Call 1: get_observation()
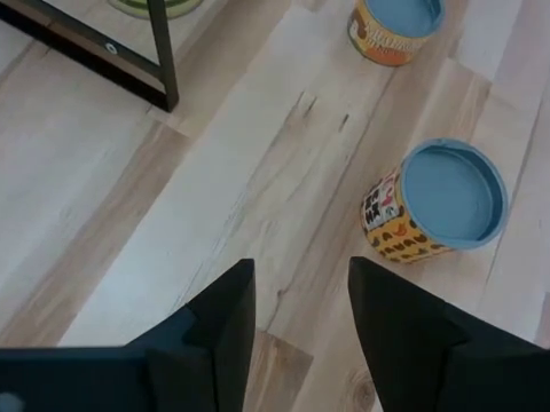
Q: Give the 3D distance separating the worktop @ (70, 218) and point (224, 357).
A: about 0.192 m
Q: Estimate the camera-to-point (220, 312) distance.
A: about 0.071 m
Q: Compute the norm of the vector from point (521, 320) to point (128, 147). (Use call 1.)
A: about 0.286 m
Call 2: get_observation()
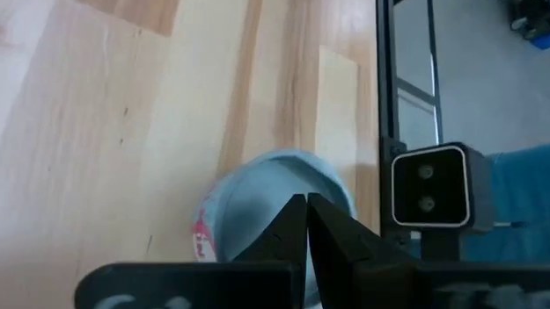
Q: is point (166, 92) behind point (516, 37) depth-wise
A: no
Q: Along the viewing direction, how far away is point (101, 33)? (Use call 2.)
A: about 0.120 m
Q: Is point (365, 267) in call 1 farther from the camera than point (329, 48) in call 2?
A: no
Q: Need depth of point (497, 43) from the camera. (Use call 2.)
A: about 2.343 m
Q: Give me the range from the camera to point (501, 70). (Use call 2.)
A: about 2.269 m
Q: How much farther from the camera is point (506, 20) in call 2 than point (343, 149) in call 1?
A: 2.291 m
